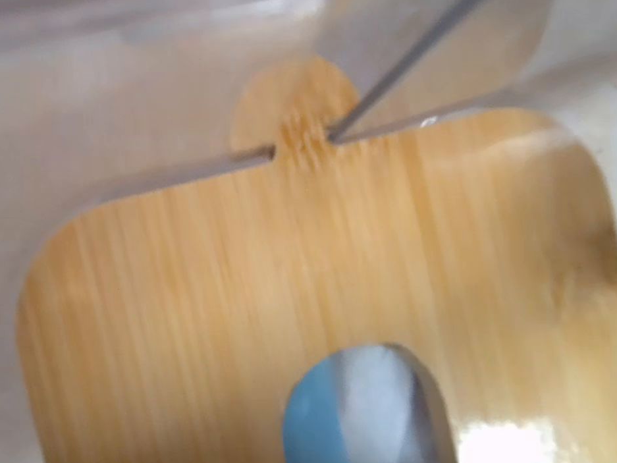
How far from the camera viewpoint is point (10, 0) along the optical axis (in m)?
0.126

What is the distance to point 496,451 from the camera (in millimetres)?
84

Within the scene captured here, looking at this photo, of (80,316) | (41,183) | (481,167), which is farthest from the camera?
(41,183)

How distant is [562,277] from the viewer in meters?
0.091

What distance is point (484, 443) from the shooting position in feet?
0.275

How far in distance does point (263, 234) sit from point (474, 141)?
43 millimetres

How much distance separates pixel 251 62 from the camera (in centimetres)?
14.2

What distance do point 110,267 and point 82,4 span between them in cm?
9.7

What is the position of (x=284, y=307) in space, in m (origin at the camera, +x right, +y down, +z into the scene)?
(-0.005, 0.013, 0.079)

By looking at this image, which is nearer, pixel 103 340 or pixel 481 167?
pixel 103 340

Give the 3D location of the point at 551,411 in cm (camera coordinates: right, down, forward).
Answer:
(4.4, 3.2, 8.7)

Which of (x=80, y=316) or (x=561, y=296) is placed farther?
(x=561, y=296)

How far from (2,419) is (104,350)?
0.260ft

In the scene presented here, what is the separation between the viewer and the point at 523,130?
0.093 meters

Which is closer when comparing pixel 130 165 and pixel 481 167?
pixel 481 167

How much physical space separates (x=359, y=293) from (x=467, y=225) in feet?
0.077

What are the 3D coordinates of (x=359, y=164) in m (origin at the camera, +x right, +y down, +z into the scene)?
(0.009, -0.011, 0.087)

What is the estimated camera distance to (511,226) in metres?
0.091

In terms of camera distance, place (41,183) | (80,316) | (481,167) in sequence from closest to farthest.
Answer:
1. (80,316)
2. (481,167)
3. (41,183)

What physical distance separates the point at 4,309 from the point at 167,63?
0.280ft

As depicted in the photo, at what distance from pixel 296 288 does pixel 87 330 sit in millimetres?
37

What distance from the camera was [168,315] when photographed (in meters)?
0.073

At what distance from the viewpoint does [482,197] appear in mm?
90
